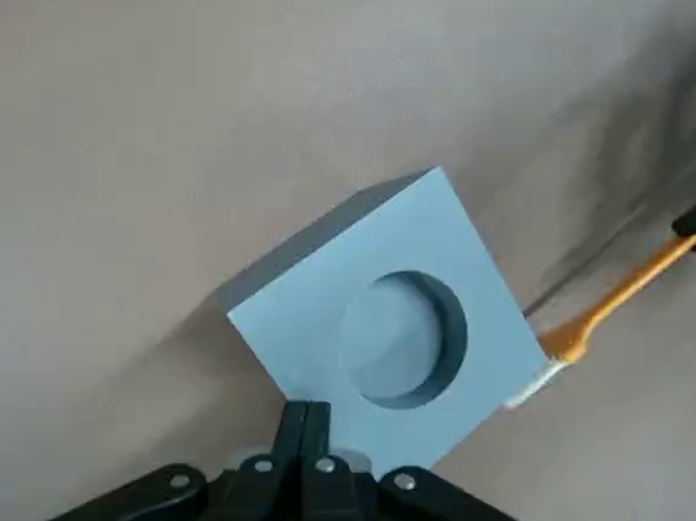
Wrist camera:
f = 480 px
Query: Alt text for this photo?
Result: A pale blue block with a round recess sits on a plain surface beside an orange-handled brush, with a black gripper in the foreground.
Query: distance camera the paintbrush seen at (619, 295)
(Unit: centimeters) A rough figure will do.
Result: 24
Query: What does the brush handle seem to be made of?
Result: Possibly wood or plastic
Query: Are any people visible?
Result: No, none are visible.
